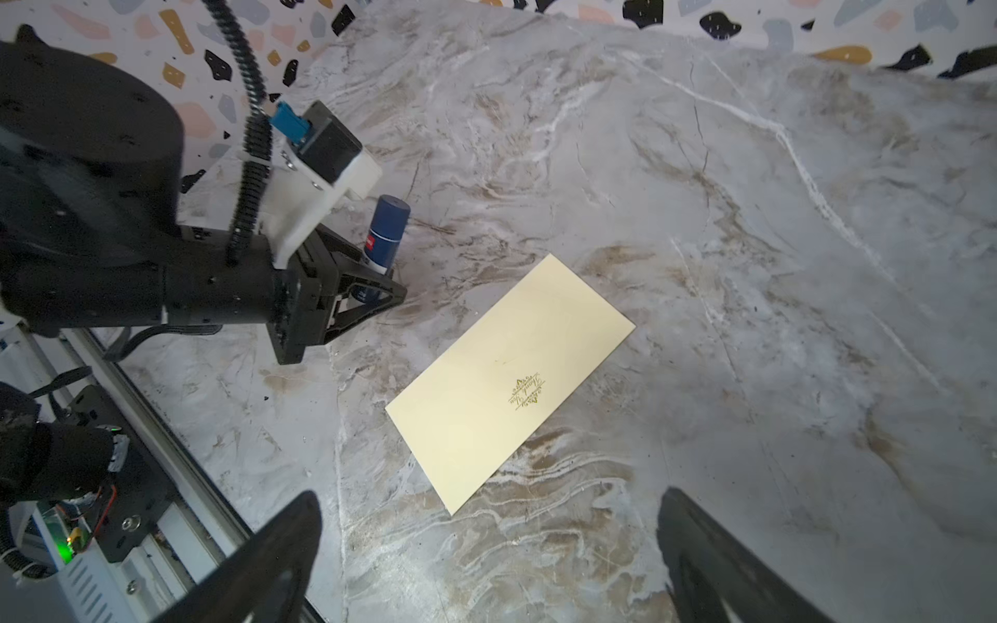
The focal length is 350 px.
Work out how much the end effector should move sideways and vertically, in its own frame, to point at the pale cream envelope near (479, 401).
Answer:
left by 7 millimeters / down by 126 millimeters
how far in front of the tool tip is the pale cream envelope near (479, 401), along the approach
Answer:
roughly 187 millimeters
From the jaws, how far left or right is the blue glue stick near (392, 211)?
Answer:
left by 71 millimeters
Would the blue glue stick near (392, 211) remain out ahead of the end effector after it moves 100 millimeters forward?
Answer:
yes
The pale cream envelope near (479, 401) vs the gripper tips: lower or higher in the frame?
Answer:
higher
